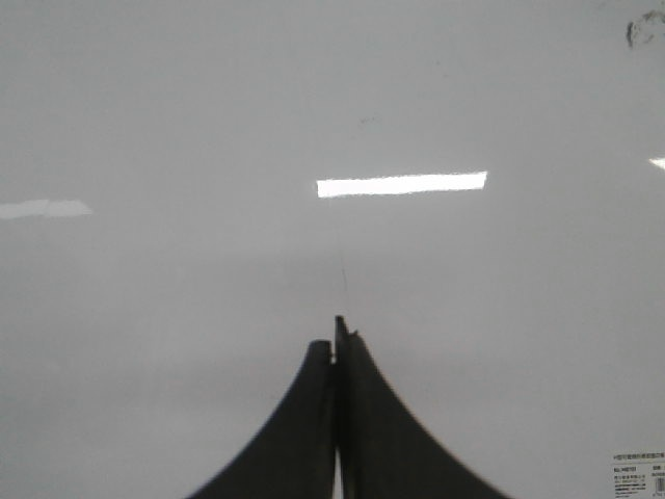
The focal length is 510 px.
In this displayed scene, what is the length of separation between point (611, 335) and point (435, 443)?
0.266 m

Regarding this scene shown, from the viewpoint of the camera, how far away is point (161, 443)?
317 millimetres

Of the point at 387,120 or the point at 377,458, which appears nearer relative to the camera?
the point at 377,458

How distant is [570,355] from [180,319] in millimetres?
233

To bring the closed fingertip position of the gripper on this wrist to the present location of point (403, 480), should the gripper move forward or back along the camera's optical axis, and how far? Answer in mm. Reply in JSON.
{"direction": "back", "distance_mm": 53}

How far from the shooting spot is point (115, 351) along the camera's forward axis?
325 mm

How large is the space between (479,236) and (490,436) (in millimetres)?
115

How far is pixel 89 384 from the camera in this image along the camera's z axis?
326mm

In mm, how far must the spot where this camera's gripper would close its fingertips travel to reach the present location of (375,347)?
192

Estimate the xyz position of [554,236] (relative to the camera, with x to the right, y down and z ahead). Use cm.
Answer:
(13.1, -0.1, 29.9)

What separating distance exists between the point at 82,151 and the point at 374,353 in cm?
22.1

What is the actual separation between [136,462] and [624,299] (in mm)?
306

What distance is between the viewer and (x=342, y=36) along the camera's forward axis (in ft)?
1.017

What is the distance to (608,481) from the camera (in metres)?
0.291

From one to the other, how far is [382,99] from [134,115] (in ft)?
0.506

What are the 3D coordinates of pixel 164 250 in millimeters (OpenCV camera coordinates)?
(-103, 8, 320)

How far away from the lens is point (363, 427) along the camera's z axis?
0.254ft

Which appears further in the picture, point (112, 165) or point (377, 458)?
point (112, 165)

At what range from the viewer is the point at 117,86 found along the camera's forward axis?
322 millimetres

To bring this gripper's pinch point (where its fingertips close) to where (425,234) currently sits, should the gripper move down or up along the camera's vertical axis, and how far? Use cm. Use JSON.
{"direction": "up", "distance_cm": 3.4}

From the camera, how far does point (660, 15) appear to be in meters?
0.297

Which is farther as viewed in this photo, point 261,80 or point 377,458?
point 261,80

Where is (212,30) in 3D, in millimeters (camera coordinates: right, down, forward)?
(-72, -127, 316)

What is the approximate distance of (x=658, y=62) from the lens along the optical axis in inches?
11.67

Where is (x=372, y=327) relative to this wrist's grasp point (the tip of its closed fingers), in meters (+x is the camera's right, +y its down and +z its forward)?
(0.023, 0.022, 0.188)
